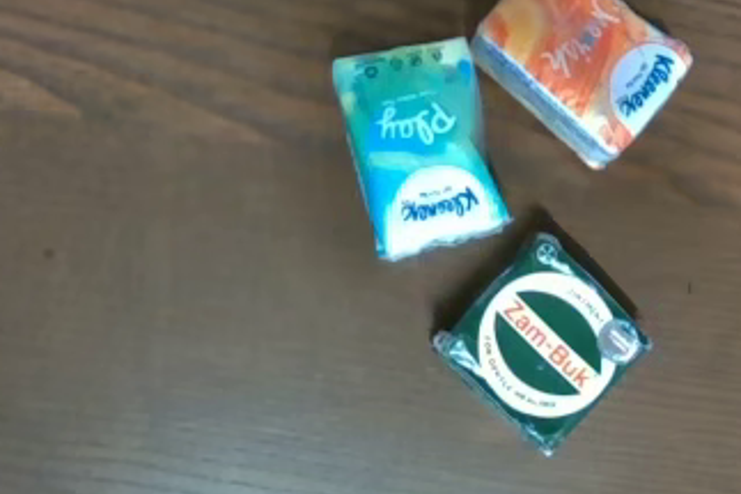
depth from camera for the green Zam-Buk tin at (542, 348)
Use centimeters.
29.0
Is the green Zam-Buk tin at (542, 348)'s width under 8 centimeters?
yes
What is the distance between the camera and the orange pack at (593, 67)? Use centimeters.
28.5
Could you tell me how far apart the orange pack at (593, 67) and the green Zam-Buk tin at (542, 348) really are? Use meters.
0.109
